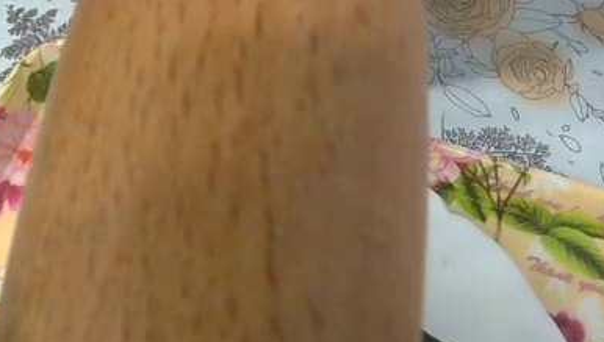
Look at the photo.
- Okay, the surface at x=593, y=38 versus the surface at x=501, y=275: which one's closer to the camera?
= surface at x=501, y=275
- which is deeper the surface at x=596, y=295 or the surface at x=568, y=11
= surface at x=568, y=11
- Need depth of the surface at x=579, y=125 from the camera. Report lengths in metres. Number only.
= 0.264
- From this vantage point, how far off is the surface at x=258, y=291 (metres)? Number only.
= 0.045
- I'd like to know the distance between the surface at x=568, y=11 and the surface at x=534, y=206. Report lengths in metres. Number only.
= 0.096
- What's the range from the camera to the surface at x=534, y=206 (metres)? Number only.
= 0.239
